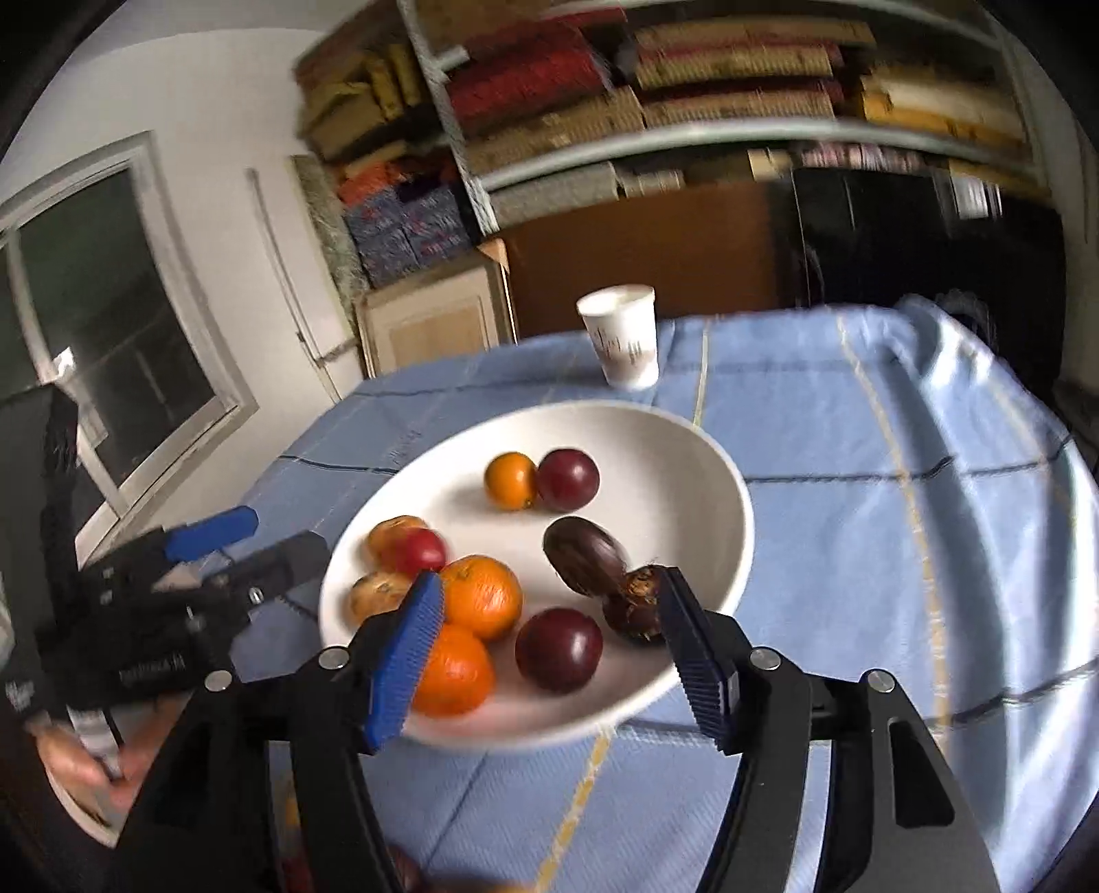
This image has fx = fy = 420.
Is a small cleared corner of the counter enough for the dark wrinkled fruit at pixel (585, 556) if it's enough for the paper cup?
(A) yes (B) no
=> (A)
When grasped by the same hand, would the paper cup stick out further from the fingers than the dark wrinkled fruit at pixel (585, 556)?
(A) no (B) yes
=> (B)
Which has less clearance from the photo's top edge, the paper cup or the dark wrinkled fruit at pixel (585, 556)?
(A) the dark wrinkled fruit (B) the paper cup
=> (B)
